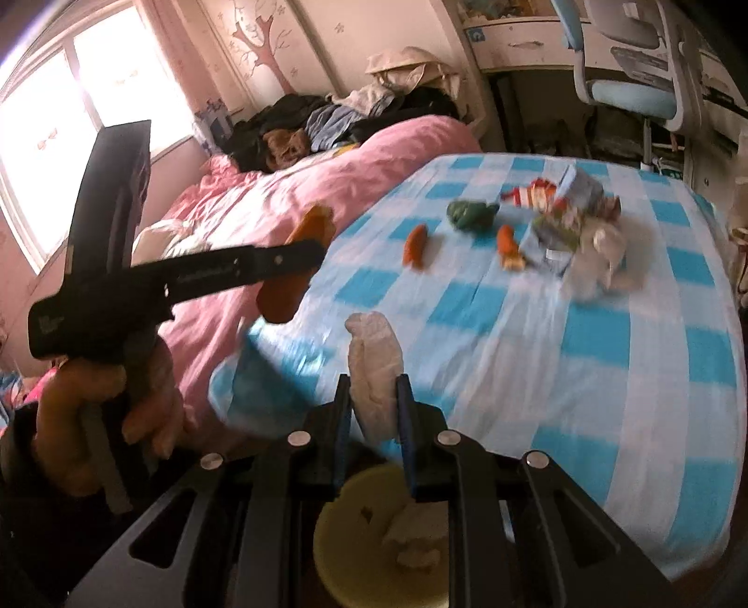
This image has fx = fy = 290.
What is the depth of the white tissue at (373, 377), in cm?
12.0
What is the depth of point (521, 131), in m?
1.087
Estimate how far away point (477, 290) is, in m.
0.239
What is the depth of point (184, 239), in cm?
61.5
